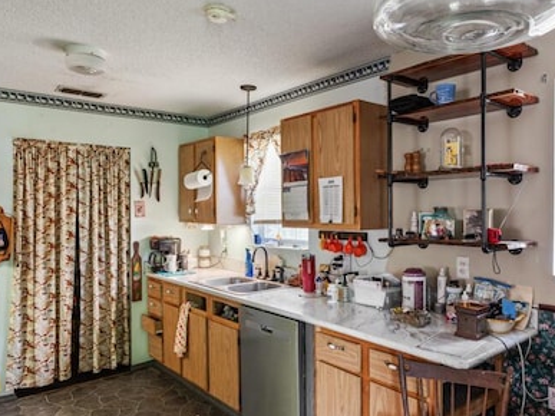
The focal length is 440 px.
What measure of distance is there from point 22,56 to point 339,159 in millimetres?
2145

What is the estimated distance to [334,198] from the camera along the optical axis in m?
2.87

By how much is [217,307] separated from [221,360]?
383 mm

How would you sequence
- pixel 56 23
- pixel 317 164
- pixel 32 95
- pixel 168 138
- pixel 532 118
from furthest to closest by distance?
1. pixel 168 138
2. pixel 32 95
3. pixel 317 164
4. pixel 56 23
5. pixel 532 118

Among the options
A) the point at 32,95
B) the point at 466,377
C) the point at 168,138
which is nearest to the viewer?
the point at 466,377

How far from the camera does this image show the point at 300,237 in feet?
12.3

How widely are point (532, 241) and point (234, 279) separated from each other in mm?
2542

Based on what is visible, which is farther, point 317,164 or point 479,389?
point 317,164

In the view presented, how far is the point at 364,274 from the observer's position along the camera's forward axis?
9.94 feet

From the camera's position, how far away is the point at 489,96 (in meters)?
2.00

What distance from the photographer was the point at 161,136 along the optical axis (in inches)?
181

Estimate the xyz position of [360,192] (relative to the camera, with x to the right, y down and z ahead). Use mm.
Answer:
(534, -96, 2716)

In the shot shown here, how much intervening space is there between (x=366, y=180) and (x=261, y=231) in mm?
1610

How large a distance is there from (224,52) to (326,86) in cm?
89

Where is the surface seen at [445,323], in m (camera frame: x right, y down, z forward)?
(0.90, 0.61, 2.24)

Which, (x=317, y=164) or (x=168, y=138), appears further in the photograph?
(x=168, y=138)

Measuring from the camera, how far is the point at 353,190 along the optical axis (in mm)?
2746

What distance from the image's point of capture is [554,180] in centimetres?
197

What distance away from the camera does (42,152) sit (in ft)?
12.9

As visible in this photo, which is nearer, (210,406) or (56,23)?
(56,23)

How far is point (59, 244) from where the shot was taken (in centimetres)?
399

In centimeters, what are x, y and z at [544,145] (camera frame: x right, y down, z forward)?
(132, -31, 201)

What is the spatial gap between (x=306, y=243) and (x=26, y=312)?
7.81 ft
